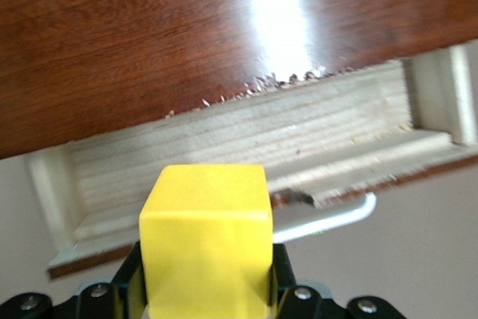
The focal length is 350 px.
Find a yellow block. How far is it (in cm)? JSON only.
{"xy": [206, 217], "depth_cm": 13.4}
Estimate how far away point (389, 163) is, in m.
0.269
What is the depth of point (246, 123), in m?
0.300
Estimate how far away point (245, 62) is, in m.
0.208
